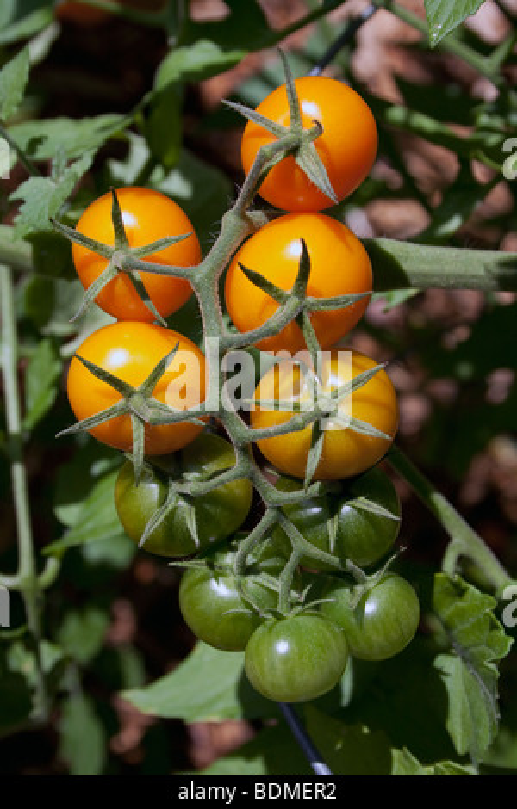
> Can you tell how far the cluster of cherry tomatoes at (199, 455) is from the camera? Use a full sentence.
The depth at the cluster of cherry tomatoes at (199, 455) is 28.3 cm.
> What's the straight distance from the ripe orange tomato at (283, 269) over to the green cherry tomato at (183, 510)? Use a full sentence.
The 3D distance between the ripe orange tomato at (283, 269) and the green cherry tomato at (183, 510) comes to 5.2 cm.
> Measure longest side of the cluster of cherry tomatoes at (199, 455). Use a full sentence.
In real life, the cluster of cherry tomatoes at (199, 455) is about 12.0 cm long.
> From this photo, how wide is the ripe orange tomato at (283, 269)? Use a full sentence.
In reality, the ripe orange tomato at (283, 269) is 2.9 cm wide.
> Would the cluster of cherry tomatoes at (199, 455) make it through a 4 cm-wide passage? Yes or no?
no
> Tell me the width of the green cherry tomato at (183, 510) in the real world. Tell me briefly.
The green cherry tomato at (183, 510) is roughly 2.7 cm across.
